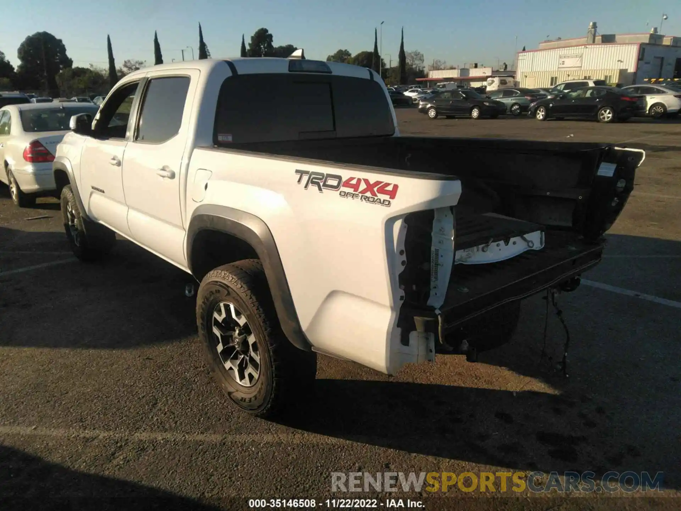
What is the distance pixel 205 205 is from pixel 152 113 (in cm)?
132

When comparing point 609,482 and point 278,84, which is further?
point 278,84

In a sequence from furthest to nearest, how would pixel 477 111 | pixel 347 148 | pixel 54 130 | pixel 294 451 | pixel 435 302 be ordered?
pixel 477 111
pixel 54 130
pixel 347 148
pixel 294 451
pixel 435 302

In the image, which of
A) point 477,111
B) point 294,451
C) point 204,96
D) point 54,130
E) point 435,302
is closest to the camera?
point 435,302

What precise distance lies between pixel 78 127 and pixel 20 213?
15.5ft

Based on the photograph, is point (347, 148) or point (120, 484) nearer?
point (120, 484)

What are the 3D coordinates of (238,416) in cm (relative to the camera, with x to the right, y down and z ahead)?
(-64, 101, 329)

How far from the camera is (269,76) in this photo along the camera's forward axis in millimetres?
3832

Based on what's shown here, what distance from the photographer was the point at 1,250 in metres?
6.71

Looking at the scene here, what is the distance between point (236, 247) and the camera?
11.6 feet

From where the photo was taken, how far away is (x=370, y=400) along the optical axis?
3.44m

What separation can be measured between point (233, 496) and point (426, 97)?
31.1 m

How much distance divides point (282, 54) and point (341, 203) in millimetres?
4854

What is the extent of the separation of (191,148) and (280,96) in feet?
2.70

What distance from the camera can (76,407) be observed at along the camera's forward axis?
338 cm

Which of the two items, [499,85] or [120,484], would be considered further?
[499,85]

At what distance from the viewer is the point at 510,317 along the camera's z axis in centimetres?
313

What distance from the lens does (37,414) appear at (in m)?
3.31

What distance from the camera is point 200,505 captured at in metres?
2.58

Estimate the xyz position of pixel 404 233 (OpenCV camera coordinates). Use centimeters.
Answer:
(27, -9, 221)

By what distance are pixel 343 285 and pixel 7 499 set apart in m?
2.01

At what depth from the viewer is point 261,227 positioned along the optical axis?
2.81 m

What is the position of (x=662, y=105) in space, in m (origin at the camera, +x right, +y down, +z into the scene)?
(15.33, -7.12, 24.95)
